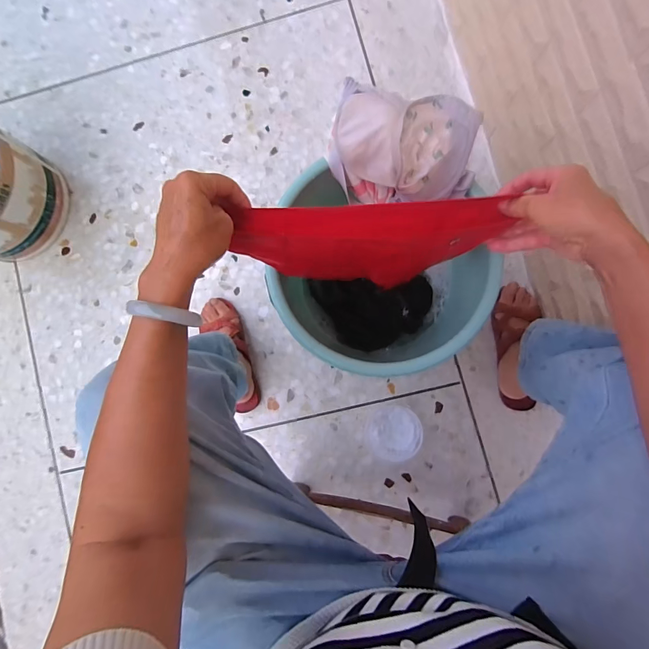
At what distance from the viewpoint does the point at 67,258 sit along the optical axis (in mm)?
860

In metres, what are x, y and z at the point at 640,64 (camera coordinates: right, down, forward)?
(0.363, -0.298, 0.419)

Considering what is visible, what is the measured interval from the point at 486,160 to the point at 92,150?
2.978ft

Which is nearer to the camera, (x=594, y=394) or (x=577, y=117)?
(x=594, y=394)

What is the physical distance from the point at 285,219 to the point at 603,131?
0.45 m

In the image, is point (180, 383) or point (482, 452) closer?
point (180, 383)

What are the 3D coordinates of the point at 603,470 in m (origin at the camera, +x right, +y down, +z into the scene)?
(0.255, 0.133, 0.334)

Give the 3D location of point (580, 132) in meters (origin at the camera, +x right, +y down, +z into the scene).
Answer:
(0.370, -0.277, 0.527)

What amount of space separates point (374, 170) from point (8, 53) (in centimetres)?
103.8

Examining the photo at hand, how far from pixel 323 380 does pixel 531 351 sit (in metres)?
0.40

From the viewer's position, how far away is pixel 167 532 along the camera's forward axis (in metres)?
0.29

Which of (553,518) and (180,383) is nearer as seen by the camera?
(180,383)

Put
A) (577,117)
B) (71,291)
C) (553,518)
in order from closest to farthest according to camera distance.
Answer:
1. (553,518)
2. (577,117)
3. (71,291)

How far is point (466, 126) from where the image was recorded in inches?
18.06

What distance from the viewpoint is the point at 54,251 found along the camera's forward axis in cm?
86.1

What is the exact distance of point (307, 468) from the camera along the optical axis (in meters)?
0.79

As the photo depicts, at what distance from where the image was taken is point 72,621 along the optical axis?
235 millimetres

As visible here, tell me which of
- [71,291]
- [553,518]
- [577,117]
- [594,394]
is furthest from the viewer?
[71,291]

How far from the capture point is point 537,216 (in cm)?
34.3

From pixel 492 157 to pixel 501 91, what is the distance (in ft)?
0.42

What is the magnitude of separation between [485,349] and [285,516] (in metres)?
0.57

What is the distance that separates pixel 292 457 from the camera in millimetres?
787

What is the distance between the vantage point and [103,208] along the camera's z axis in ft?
2.80
